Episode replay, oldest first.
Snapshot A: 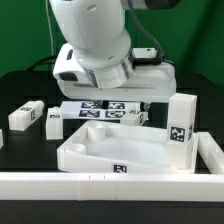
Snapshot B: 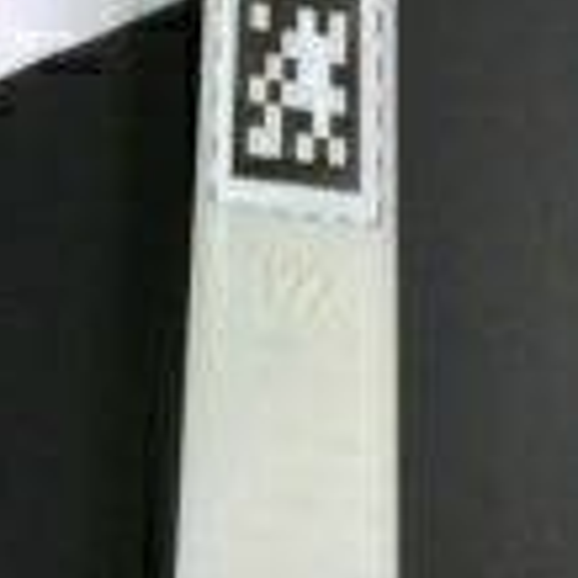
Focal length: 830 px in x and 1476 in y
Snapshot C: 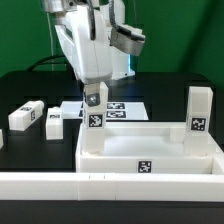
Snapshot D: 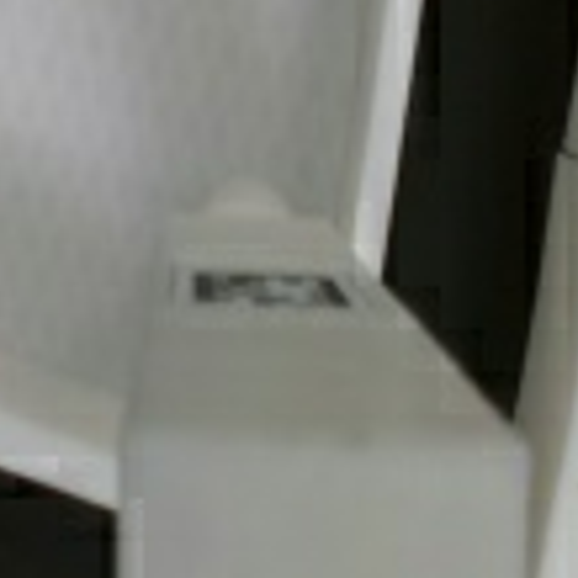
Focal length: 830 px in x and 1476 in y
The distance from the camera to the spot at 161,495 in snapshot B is 5.7 inches.
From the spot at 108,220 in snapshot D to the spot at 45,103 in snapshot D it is 0.8 inches.
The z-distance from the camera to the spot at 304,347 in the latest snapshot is 3.4 inches.
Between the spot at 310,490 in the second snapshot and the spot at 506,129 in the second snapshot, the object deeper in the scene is the spot at 506,129 in the second snapshot.
